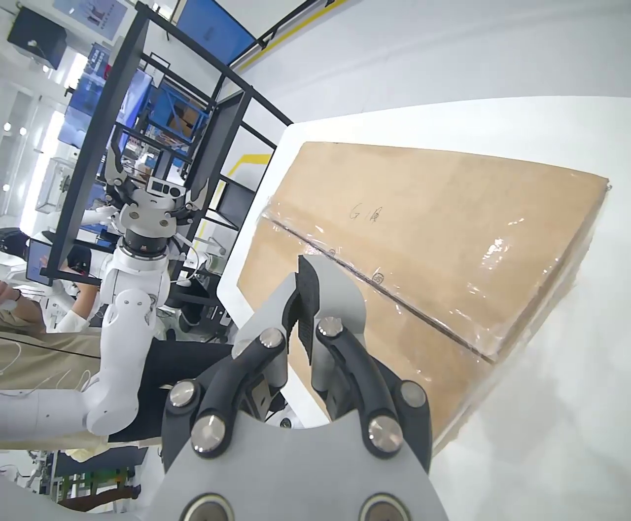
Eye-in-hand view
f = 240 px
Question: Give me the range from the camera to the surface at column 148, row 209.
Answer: approx. 33.5 centimetres

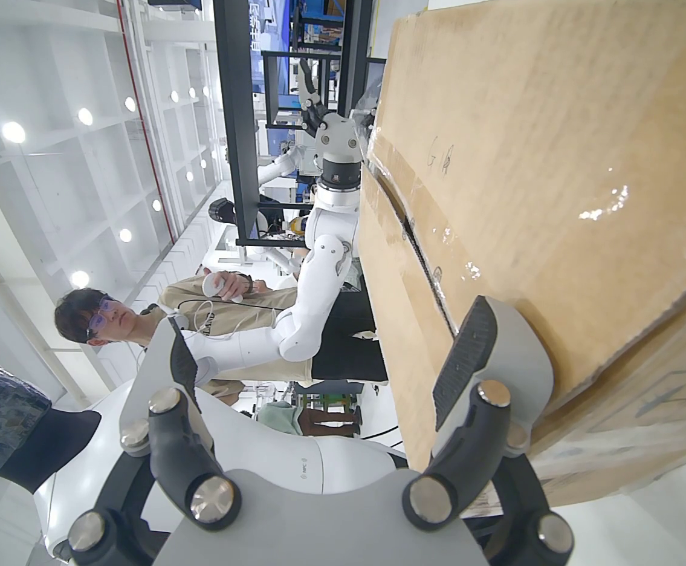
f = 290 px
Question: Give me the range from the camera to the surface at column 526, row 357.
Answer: approx. 7.8 centimetres

